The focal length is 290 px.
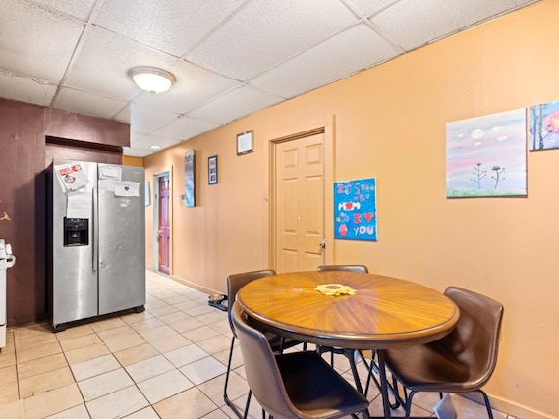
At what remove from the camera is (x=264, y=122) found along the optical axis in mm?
3662

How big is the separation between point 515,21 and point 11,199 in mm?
4927

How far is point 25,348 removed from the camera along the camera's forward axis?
275 cm

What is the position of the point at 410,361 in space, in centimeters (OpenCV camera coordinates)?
(70, 82, 159)

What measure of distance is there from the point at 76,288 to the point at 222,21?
317 centimetres

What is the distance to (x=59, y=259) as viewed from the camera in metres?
3.16

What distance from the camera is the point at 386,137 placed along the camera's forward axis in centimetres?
255

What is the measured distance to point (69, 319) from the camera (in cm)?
321

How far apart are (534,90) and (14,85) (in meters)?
4.46

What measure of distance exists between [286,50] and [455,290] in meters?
2.12

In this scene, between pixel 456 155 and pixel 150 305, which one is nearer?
pixel 456 155

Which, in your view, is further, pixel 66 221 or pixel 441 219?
pixel 66 221

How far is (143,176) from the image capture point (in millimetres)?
3746

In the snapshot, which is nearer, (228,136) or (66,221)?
(66,221)

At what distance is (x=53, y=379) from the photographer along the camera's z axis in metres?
2.26

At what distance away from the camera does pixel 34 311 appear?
135 inches

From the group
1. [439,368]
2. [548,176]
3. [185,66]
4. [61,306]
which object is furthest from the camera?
[61,306]

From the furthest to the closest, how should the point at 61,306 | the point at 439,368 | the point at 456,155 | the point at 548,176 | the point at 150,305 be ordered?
the point at 150,305, the point at 61,306, the point at 456,155, the point at 548,176, the point at 439,368

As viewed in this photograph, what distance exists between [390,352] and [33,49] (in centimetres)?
334

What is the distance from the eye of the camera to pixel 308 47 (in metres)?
2.31

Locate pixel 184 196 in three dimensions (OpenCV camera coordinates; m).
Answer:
(-1.69, -0.23, 5.15)

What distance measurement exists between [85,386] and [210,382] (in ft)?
3.06

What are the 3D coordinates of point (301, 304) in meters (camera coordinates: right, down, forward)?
(0.11, 0.48, 1.48)
